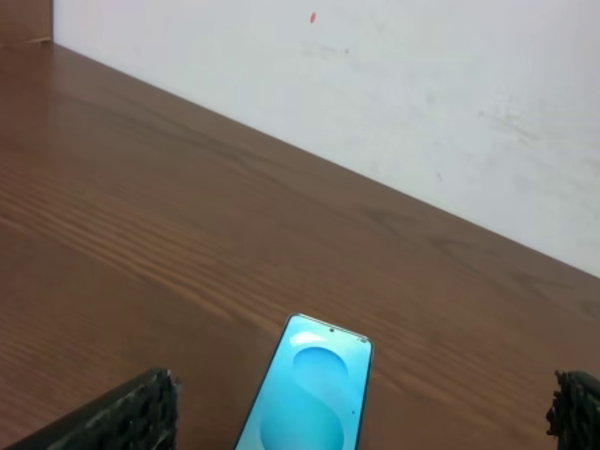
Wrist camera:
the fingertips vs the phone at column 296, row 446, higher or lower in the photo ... Higher
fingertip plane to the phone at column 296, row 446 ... 10cm
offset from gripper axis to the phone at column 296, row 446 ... Left by 4cm and down by 14cm
